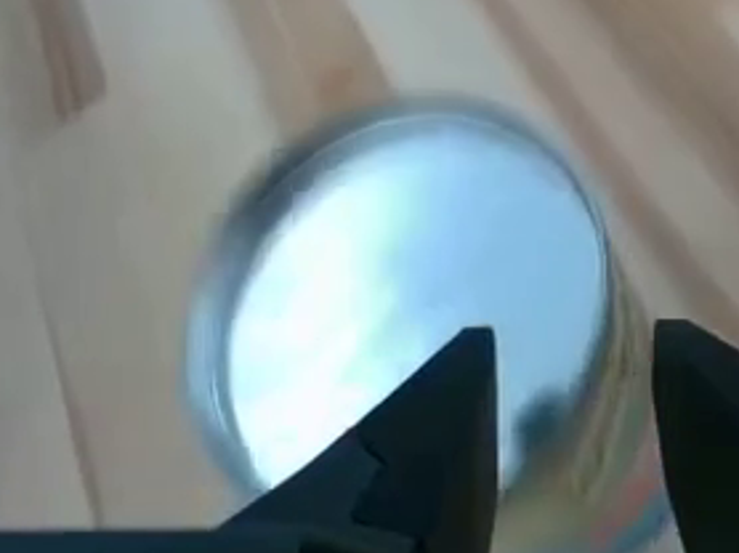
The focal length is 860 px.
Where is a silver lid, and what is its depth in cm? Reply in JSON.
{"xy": [416, 229], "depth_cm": 13.0}
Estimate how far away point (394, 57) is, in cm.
26.9
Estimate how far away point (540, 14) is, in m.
0.26
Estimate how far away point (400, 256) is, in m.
0.13
